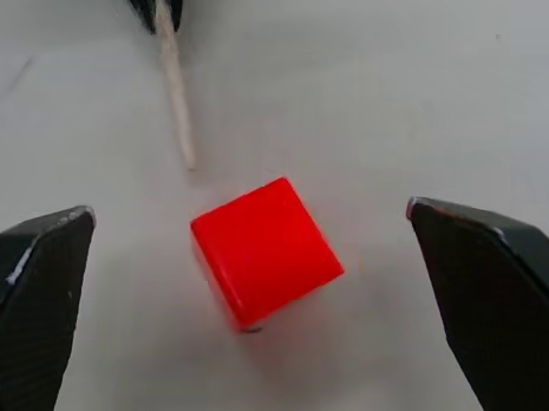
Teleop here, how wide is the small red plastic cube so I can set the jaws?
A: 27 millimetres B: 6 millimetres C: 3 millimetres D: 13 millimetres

A

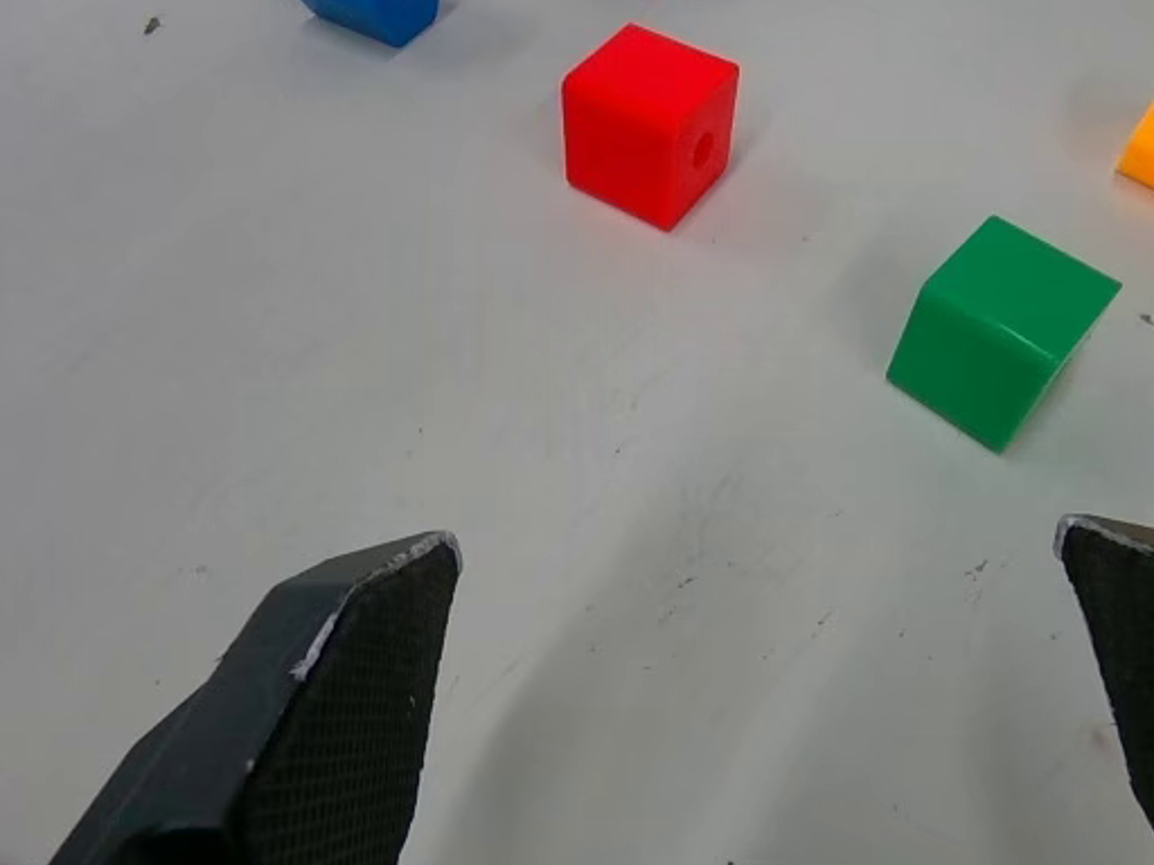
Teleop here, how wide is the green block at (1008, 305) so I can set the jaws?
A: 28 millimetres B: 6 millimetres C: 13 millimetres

A

